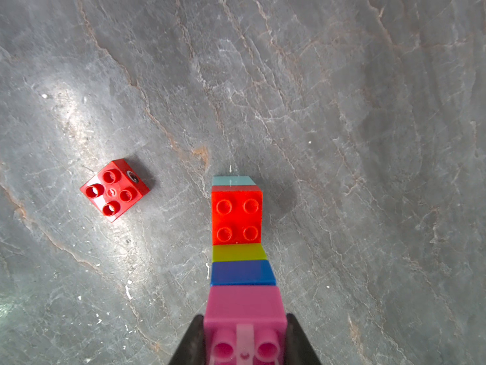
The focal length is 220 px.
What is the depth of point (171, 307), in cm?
20.8
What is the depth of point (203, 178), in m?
0.186
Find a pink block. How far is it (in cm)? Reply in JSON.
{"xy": [244, 316], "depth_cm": 8.4}
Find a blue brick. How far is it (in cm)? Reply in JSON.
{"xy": [229, 272], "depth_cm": 10.9}
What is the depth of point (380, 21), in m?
0.175
